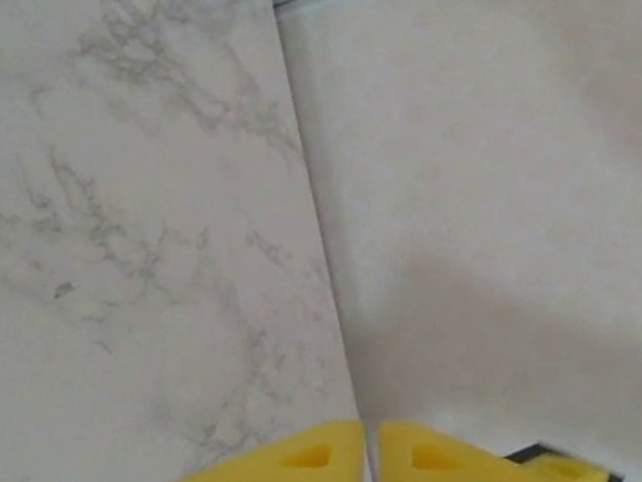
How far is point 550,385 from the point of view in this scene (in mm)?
680

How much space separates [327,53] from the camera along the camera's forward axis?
0.797 m

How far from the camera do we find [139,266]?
363 millimetres

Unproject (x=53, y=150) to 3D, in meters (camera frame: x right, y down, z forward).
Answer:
(-0.117, -0.040, 0.317)

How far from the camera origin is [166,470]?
1.111 feet

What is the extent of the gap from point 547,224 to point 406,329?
0.179 meters

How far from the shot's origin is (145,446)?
327 mm

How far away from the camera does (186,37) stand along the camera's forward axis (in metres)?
0.503

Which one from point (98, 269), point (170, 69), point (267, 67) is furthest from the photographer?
point (267, 67)

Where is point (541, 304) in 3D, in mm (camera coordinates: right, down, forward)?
(221, 63, 692)

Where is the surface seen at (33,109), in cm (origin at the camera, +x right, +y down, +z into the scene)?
(-12.4, -5.7, 31.2)

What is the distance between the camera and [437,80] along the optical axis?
0.754m

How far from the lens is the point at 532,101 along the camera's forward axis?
0.721 metres

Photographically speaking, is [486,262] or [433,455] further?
[486,262]

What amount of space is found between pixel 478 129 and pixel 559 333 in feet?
0.740

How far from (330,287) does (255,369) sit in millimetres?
266

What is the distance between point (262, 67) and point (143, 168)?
299 mm

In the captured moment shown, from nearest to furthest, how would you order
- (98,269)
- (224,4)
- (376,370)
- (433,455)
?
1. (433,455)
2. (98,269)
3. (224,4)
4. (376,370)

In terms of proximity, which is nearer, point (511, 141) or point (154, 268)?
point (154, 268)

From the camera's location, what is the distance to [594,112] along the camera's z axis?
27.59 inches

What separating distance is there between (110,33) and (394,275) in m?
0.423

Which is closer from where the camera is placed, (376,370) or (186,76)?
(186,76)

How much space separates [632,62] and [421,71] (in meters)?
0.217
